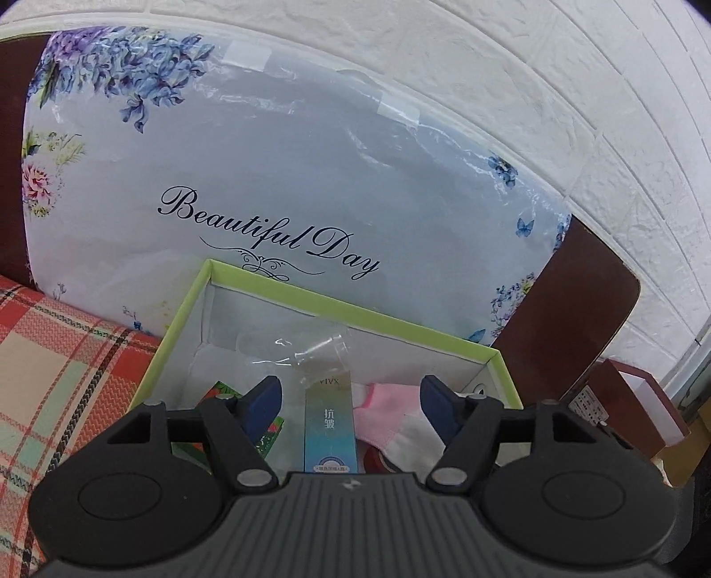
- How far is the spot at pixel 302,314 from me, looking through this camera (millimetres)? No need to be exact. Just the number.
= 262
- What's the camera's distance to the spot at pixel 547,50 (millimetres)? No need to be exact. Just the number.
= 175
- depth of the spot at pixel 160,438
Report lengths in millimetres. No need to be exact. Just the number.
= 72
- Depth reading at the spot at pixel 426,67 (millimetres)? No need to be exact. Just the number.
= 190
